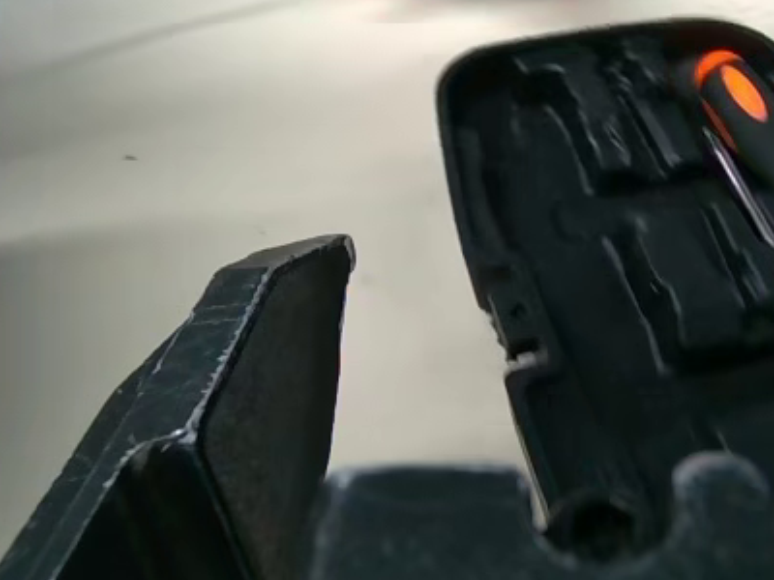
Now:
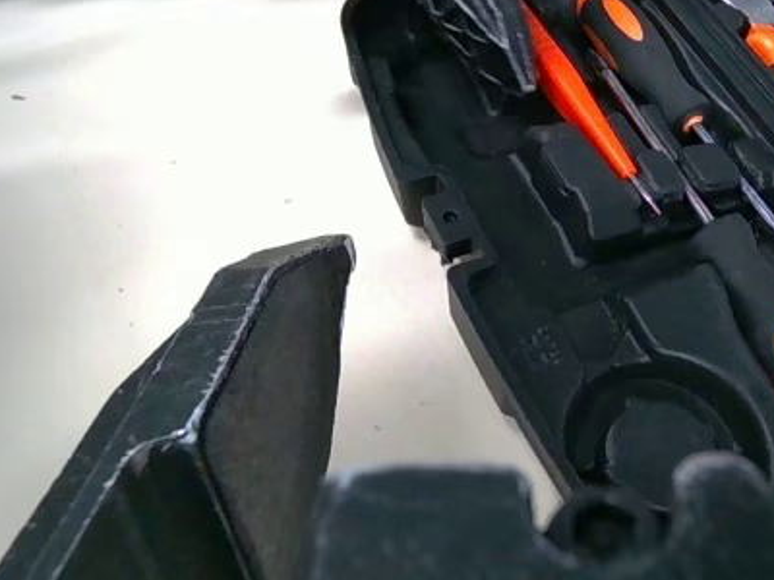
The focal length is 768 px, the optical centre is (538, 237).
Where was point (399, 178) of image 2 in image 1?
[472, 263]
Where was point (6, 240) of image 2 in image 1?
[87, 300]
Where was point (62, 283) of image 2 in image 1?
[129, 348]
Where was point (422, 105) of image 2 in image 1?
[514, 182]
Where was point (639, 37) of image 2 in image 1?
[761, 115]
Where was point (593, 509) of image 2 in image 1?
on the gripper
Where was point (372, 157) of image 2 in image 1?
[456, 235]
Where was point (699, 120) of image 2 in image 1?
out of view
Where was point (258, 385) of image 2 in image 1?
on the gripper
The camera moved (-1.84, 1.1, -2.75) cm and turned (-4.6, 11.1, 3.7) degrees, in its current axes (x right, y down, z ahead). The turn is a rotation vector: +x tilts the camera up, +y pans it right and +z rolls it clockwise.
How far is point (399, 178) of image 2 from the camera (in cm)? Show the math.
Match in image 1: (472, 263)
Lens distortion: small
With the camera's turn undone = (472, 263) rotated by (4.6, -11.1, -3.7) degrees = (317, 210)
Parallax in x = 317 - 399 = -82 px
Pixels from centre = 317 - 538 = -221 px
Depth = (focal length * move right - pixels from centre * move ahead) / parallax = (768 * (-1.84) - (-221) * (-2.75)) / (-82) = (-1413.12 - 607.75) / (-82) = -2020.87 / (-82) = 24.6 cm
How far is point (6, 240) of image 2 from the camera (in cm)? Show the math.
Match in image 1: (87, 300)
Lens distortion: too large to triangulate
Depth by eye: about 23.3 cm
